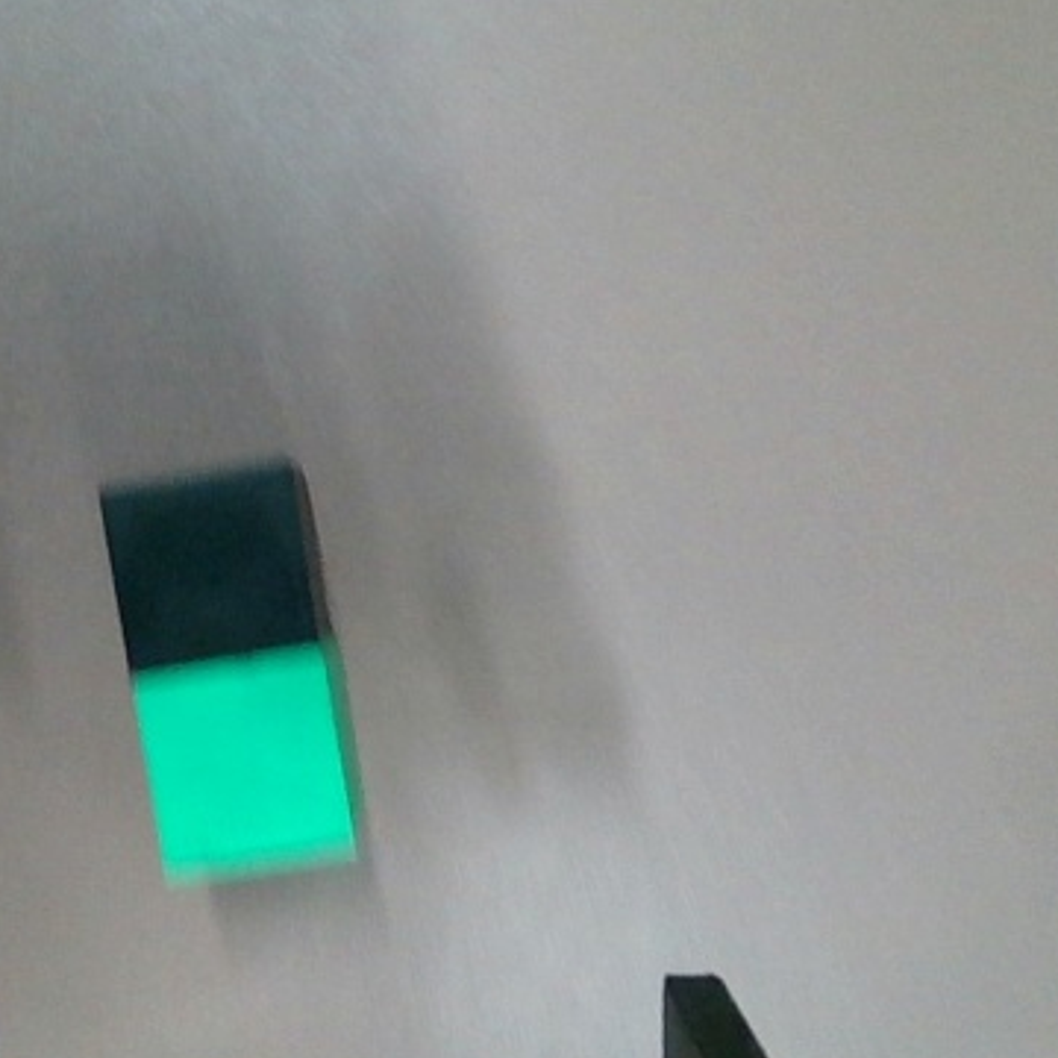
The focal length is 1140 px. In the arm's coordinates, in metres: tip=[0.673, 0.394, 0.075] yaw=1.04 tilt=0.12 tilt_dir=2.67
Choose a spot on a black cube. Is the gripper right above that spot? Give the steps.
Black cube: at (216, 556)
Spot straight below the gripper: (352, 872)
Gap right in the image ≈ -0.020 m
Gap up in the image ≈ 0.065 m
Image right, in the arm's axes = (cos(yaw), sin(yaw)) = (cos(1.04), sin(1.04)) = (0.506, 0.862)
Image up, in the arm's axes = (-sin(yaw), cos(yaw)) = (-0.862, 0.506)
Move = gap right × image right + gap up × image up = -0.020 × (0.506, 0.862) + 0.065 × (-0.862, 0.506) = (-0.066, 0.016) m
Goal = tip + move = (0.673, 0.394) + (-0.066, 0.016) = (0.607, 0.410) m
Distance to move = √((-0.066)² + 0.016²) = 0.068 m
Lined up (within 0.02 m)? 0.068 ≥ 0.02, so no
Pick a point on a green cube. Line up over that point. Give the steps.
Green cube: at (239, 768)
Spot straight below the gripper: (352, 872)
Gap right in the image ≈ -0.017 m
Gap up in the image ≈ 0.028 m
Image right, in the arm's axes = (cos(yaw), sin(yaw)) = (cos(1.04), sin(1.04)) = (0.506, 0.862)
Image up, in the arm's axes = (-sin(yaw), cos(yaw)) = (-0.862, 0.506)
Move = gap right × image right + gap up × image up = -0.017 × (0.506, 0.862) + 0.028 × (-0.862, 0.506) = (-0.033, 0.000) m
Goal = tip + move = (0.673, 0.394) + (-0.033, 0.000) = (0.640, 0.394) m
Distance to move = √((-0.033)² + 0.000²) = 0.033 m
Lined up to begin with (within 0.02 m)? 0.033 ≥ 0.02, so no
